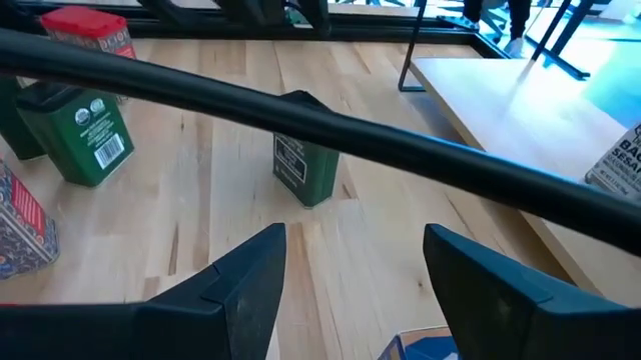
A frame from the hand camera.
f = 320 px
> Does the red lid near (x=78, y=20) fall short of being as far from the camera as the black bar near (x=588, y=210)?
no
> To grab the black bar near (x=588, y=210), should the gripper move toward the left or right side of the image?
right
> Excluding the object nearer the left edge of the view, which one remains, the red lid near (x=78, y=20) or the black bar near (x=588, y=210)?
the black bar
